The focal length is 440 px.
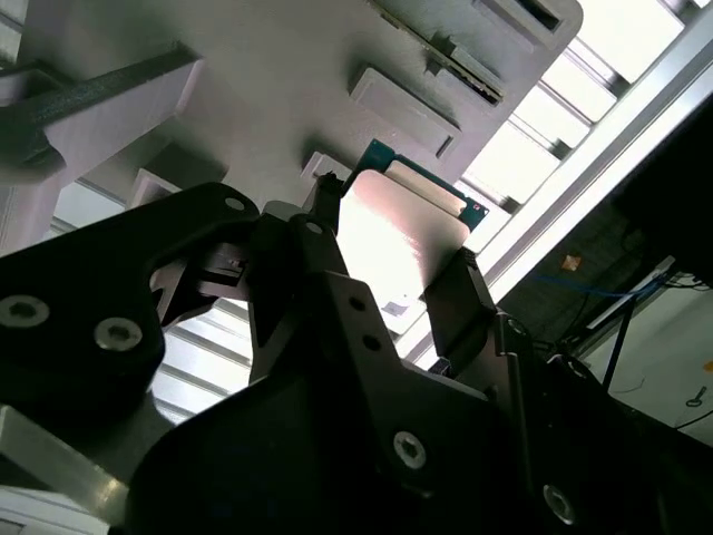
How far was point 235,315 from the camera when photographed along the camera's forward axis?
12.27 inches

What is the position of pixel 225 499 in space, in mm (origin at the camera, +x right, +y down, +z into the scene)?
(-16, 29, 54)

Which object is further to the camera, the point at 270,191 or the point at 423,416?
the point at 270,191

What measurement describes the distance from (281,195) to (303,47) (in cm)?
7.8

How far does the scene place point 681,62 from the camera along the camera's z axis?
0.703ft

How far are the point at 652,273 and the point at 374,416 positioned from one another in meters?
1.128

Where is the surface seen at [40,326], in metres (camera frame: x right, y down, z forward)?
(-0.044, 0.009, 0.062)

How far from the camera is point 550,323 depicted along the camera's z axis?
53.25 inches

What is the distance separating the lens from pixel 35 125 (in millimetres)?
106

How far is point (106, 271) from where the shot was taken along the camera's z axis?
0.075 m

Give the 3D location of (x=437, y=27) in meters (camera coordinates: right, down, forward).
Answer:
(0.038, -0.109, 0.201)

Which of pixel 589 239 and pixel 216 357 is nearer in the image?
pixel 216 357

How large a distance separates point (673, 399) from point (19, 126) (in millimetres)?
1716

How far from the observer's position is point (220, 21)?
0.200 m

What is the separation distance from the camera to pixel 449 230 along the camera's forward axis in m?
0.151

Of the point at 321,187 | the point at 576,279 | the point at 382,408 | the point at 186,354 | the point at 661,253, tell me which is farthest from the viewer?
the point at 576,279

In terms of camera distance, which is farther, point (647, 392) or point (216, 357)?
point (647, 392)

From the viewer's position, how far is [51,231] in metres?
0.264

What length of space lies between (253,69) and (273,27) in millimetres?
21

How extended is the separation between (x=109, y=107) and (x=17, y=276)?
3.62 inches

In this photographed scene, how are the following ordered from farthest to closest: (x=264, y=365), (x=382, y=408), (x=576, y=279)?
(x=576, y=279) → (x=264, y=365) → (x=382, y=408)

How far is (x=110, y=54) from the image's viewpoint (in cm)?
20.7

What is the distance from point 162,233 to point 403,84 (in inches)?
6.39
